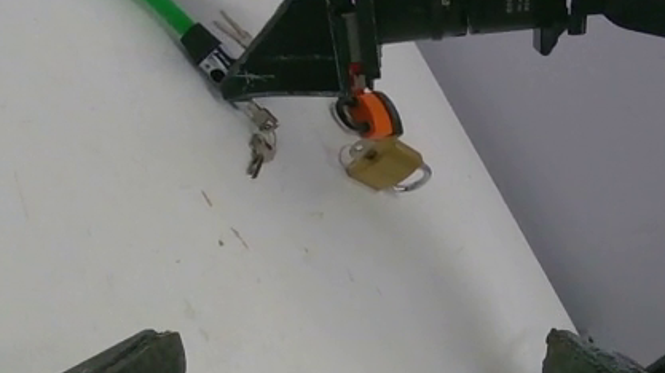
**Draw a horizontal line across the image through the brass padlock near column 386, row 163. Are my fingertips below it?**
Yes.

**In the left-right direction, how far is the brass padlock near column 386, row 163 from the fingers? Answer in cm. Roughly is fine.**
2 cm right.

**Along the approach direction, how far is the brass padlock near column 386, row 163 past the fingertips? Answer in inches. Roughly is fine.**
Roughly 12 in.

